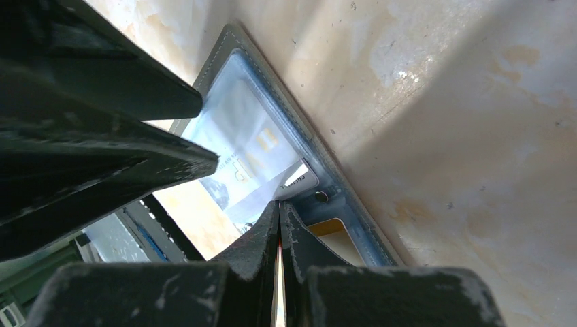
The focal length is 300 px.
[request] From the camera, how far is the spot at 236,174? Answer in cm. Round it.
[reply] It's roughly 16 centimeters from the lens.
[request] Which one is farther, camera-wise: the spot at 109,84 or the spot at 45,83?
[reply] The spot at 109,84, it's more distant.
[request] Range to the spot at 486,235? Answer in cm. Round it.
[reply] Depth: 9 centimeters.
